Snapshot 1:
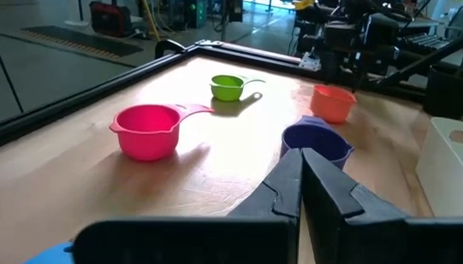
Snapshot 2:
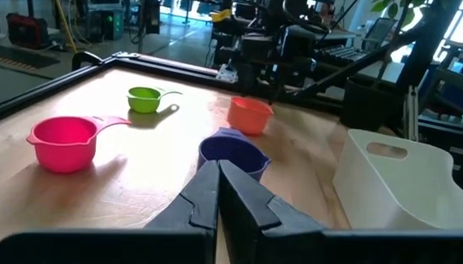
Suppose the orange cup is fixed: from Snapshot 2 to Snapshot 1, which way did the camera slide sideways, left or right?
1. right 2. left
2
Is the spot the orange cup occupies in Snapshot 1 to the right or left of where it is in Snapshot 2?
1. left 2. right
2
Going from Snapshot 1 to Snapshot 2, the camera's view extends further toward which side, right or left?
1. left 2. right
2
